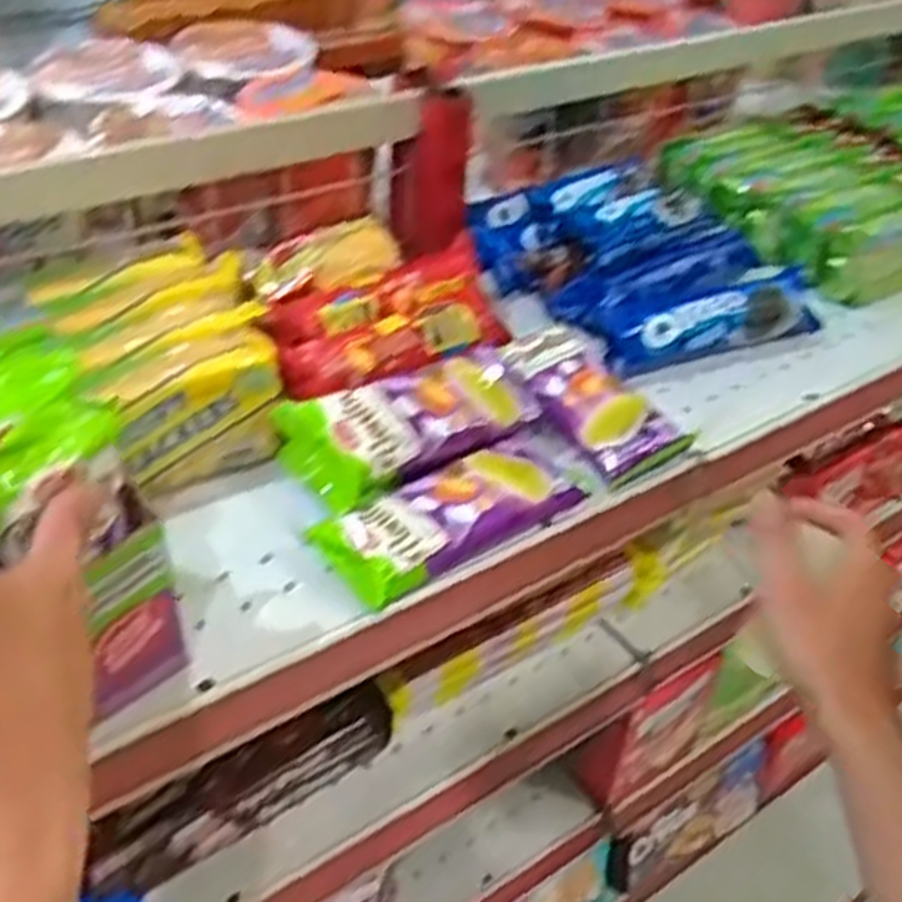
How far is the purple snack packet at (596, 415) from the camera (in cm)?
67.3
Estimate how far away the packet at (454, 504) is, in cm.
59.4
